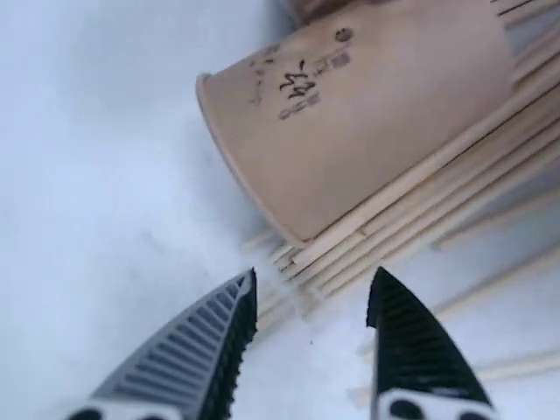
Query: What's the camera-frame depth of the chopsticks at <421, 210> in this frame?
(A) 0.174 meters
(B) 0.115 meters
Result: A
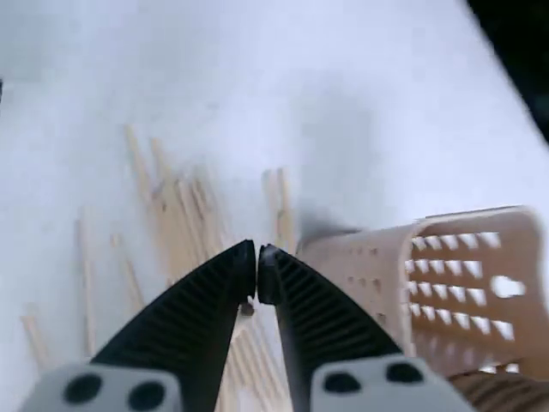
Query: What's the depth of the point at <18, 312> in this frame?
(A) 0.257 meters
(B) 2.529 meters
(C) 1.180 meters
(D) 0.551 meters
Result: A
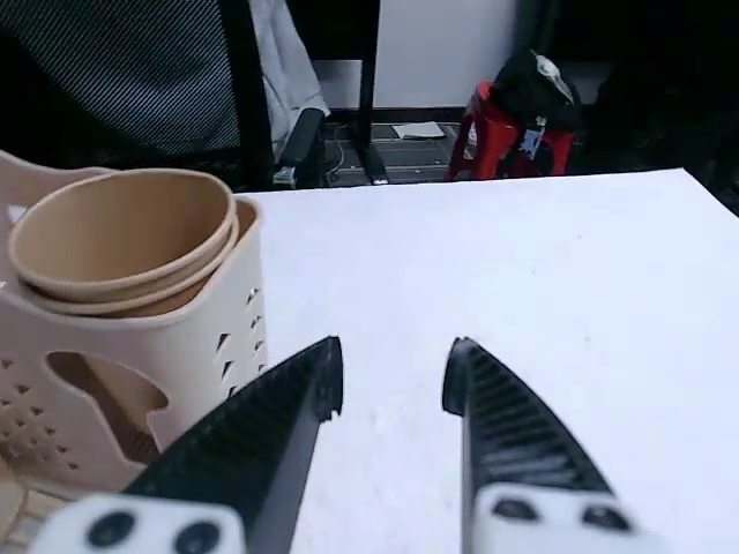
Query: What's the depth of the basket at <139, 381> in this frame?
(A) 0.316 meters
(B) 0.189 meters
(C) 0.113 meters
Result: B
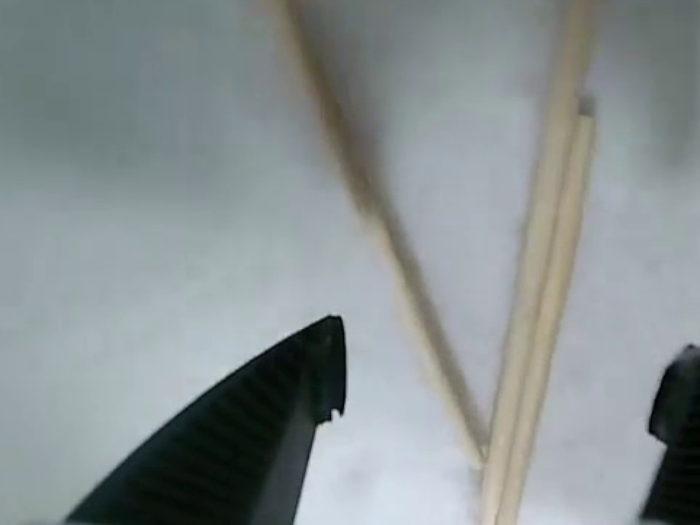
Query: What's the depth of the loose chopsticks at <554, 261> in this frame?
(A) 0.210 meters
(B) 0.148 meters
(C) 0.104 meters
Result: B
